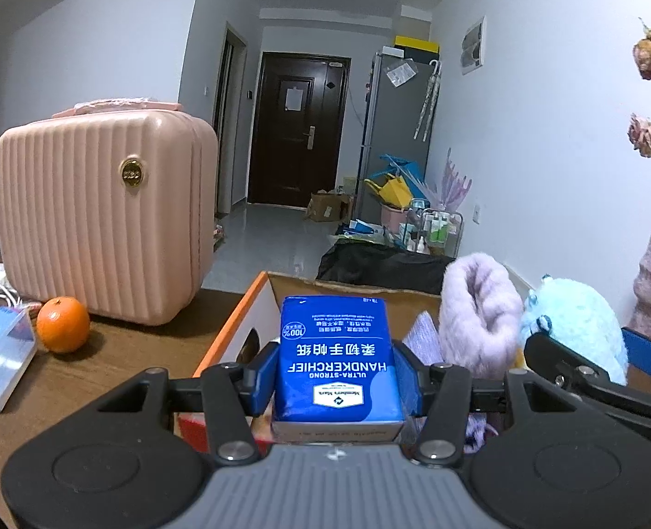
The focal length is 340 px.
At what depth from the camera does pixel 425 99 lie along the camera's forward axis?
254.5 cm

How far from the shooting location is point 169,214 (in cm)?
30.7

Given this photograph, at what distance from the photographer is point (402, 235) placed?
2.288 m

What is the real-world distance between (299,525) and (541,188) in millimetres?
1338

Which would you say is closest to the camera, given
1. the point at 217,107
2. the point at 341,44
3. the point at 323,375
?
the point at 323,375

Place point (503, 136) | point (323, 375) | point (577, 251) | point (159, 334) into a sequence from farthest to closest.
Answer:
point (503, 136) → point (577, 251) → point (159, 334) → point (323, 375)

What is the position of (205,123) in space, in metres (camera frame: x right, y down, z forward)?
(-0.145, -0.168, 0.369)

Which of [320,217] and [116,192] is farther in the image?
[320,217]

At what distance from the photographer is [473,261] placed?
0.244 meters

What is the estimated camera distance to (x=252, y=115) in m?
4.161

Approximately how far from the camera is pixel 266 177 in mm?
4533

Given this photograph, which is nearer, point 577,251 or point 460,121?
point 577,251

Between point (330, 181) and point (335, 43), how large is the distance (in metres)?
1.899

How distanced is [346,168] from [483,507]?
4.630 metres

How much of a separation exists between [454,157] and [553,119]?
1.109m

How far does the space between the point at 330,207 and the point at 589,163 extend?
3.367 m

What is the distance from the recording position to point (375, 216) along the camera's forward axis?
288.2 cm

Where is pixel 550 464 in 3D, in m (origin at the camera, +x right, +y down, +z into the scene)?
(0.042, 0.037, 0.046)

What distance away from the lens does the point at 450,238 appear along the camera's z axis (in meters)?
1.823

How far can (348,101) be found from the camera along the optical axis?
162.24 inches

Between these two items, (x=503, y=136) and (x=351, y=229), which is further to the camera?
(x=351, y=229)

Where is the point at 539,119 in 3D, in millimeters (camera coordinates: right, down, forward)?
(825, -568, 1061)

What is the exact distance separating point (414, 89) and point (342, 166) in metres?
2.014
